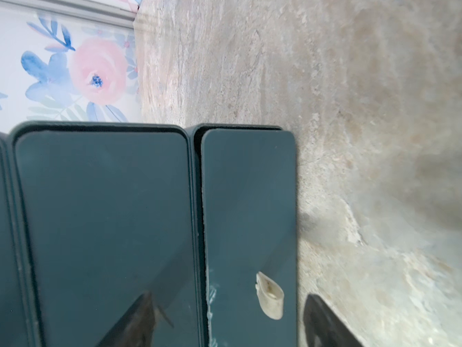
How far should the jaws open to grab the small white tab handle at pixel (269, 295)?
About 16 millimeters
